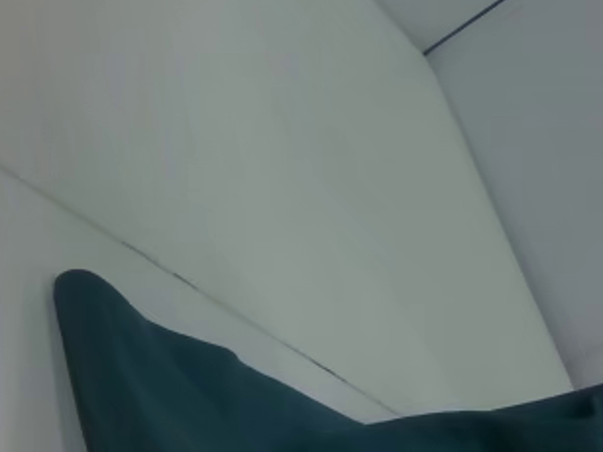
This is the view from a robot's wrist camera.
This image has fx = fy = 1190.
Input: Compute the depth of the point at [501, 30] in camera coordinates.
Output: 1.171 m
Input: the point at [594, 175] further from lens than the point at [403, 205]
Output: yes
Input: What distance is the point at [509, 14] from the camera at?
Output: 1.170 m
Input: Estimate the camera's range to the point at [470, 107].
Output: 1.161 m
Input: what is the distance from camera to the point at [378, 362] minus the distance to the point at [199, 366]
Output: 0.188 m
Input: How much is the distance from the point at [509, 14] to the point at [501, 30]?
Output: 0.016 m
Input: What is the direct line distance between the point at [378, 362] and the point at [470, 107]?
Output: 0.576 m
